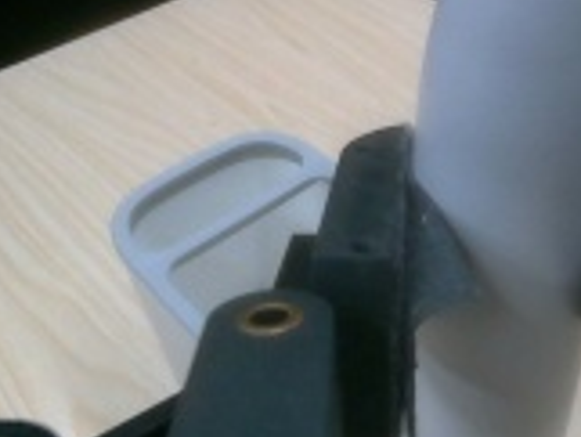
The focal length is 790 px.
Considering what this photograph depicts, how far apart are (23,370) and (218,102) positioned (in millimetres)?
204

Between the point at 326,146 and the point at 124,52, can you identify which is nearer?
the point at 326,146

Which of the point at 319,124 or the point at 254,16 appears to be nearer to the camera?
the point at 319,124

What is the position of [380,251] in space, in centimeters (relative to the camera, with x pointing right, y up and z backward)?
(0.9, -0.3, -7.4)

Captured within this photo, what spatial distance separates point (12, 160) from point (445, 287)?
1.480 feet

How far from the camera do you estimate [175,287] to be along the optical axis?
0.861ft

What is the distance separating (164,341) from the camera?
0.302 m

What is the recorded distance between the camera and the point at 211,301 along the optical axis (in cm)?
28.3

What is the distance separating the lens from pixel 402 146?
0.313 feet

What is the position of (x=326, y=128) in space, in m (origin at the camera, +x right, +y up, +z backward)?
(0.023, 0.056, -0.487)

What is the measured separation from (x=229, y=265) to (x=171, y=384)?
10.8cm

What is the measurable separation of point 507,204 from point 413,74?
0.449 metres

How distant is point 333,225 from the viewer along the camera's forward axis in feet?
0.260

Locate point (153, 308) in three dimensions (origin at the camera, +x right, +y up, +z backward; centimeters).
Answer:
(-4.4, -2.9, -27.7)

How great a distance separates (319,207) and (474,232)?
0.701 ft

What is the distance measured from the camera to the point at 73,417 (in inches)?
14.45

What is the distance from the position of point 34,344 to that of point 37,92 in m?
0.210

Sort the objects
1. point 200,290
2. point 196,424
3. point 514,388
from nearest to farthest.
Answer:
point 196,424
point 514,388
point 200,290

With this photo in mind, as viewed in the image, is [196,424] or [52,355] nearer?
[196,424]

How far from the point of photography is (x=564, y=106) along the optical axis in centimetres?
7.4

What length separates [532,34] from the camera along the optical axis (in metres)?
0.070

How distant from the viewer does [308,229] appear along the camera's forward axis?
30.0cm

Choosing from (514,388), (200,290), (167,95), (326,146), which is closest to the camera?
(514,388)
